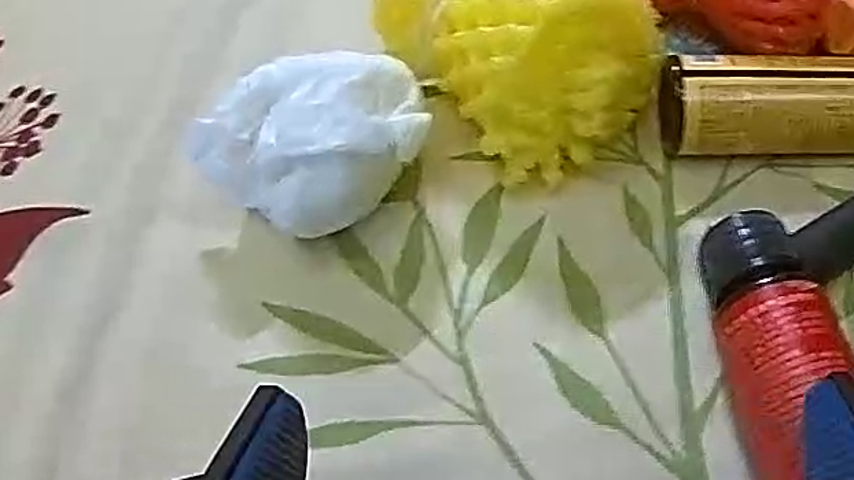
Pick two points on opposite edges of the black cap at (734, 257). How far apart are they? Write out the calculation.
True size ≈ 2.0 cm
Edges: (699, 271), (791, 236)
Size in the image = √((791 - 699)² + (271 - 236)²) = 98 px
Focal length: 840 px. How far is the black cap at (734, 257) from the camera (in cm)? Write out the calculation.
Distance from the camera = focal length × true size / size in the image = 840 × 2.0 / 98 = 17.1 cm
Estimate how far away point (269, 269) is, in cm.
18.1
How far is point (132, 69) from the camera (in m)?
0.236
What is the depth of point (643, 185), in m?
0.196
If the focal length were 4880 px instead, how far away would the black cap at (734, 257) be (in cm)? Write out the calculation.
Distance from the camera = focal length × true size / size in the image = 4880 × 2.0 / 98 = 99.6 cm
